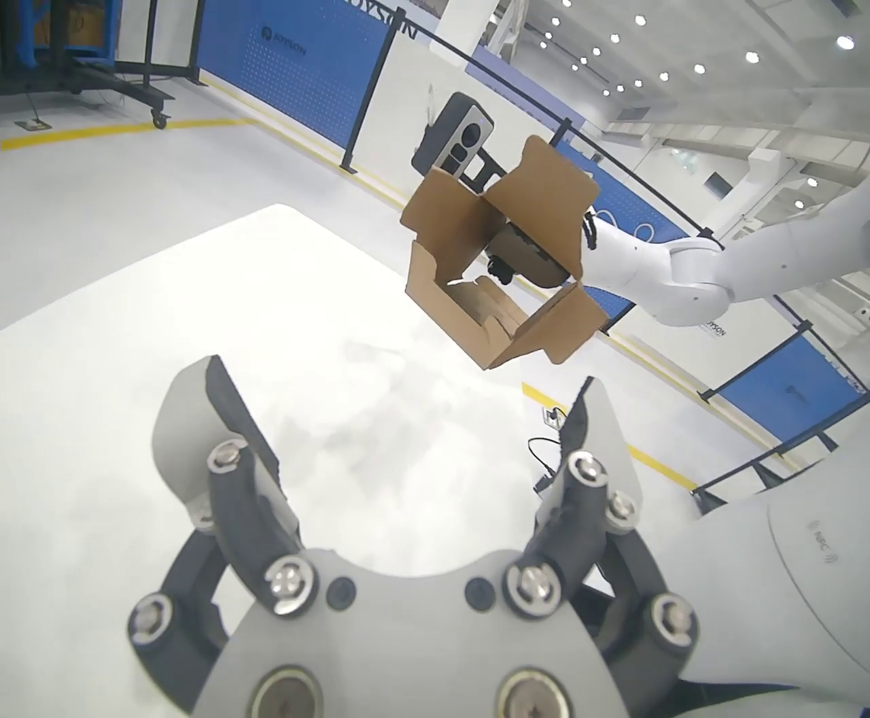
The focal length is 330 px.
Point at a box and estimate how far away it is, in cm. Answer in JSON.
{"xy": [548, 193], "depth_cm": 14.7}
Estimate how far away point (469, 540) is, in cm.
36.1
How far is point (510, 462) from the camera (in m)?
0.483
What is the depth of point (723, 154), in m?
3.984
